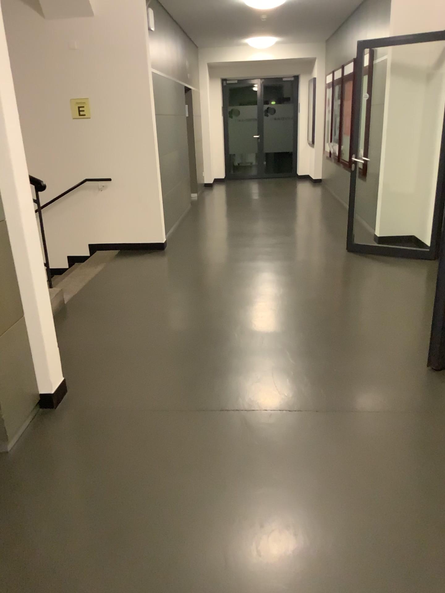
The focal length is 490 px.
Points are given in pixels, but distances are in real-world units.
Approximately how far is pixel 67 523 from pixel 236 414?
3.31 ft

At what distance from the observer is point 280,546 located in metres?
1.81

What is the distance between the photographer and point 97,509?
2.02 m

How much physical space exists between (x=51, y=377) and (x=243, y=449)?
3.77 ft

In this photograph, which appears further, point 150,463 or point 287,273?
point 287,273

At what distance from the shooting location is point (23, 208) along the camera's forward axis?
2.46 m

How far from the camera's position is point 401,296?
4168 mm

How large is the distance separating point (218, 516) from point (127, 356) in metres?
1.57

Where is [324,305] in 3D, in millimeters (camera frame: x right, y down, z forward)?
(859, 132, 4086)

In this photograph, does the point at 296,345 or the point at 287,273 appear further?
the point at 287,273

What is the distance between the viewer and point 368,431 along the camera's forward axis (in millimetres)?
2445

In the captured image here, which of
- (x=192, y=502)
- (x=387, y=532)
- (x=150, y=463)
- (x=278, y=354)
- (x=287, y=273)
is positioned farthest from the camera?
(x=287, y=273)

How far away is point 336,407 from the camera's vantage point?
104 inches

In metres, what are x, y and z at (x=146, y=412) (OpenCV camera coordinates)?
(-0.41, 0.67, 2.69)

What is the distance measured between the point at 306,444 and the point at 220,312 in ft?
5.93

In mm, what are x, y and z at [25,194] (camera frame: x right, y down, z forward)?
(-983, -479, 2455)

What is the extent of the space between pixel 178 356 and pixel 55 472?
1.23m

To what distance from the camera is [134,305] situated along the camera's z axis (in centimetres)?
425

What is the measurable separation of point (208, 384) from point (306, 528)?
1.19m

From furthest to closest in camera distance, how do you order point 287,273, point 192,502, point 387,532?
point 287,273, point 192,502, point 387,532

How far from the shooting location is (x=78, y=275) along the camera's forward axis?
498cm

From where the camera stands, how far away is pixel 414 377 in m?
2.93
